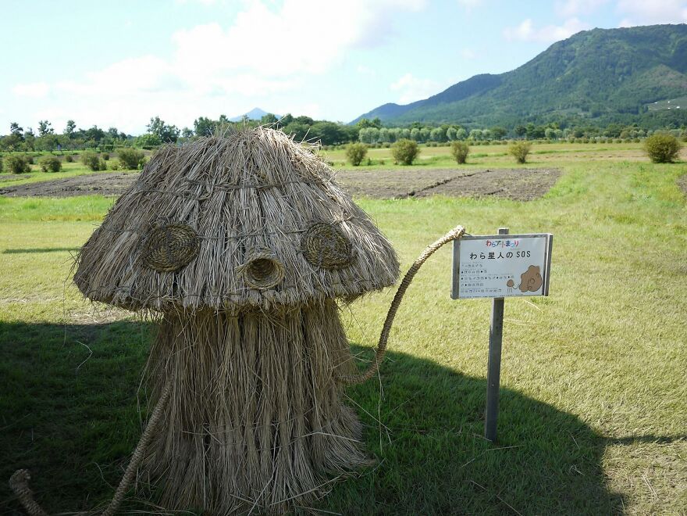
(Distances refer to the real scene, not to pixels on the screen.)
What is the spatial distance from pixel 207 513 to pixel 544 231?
11311 millimetres

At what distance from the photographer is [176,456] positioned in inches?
126

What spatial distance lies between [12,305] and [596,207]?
15.4 metres

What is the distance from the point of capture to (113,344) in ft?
18.5

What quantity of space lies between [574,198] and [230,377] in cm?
1747

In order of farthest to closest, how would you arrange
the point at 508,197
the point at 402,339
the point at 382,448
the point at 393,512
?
the point at 508,197 → the point at 402,339 → the point at 382,448 → the point at 393,512

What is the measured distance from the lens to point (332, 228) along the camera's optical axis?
9.45 ft

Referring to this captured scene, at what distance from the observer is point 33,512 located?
2533 mm

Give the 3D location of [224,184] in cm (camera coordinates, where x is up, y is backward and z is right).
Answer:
(45, -290, -73)

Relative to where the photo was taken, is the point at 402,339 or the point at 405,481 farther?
the point at 402,339

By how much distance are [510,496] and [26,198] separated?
84.7 ft

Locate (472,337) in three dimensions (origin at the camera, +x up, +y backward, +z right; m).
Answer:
(-1.00, -5.94, 1.63)

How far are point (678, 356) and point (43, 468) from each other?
6.27m

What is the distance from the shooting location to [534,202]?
1716cm

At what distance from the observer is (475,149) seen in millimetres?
60406

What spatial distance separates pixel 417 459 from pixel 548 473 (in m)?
0.95

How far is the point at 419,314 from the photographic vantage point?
6.67 metres

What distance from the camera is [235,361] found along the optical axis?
9.73ft

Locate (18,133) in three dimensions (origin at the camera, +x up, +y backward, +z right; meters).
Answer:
(20.19, -76.31, -52.72)

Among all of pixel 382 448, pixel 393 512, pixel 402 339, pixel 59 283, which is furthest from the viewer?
pixel 59 283

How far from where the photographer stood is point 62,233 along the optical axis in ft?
41.8

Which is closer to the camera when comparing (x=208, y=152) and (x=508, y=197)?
(x=208, y=152)

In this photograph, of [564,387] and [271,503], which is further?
[564,387]
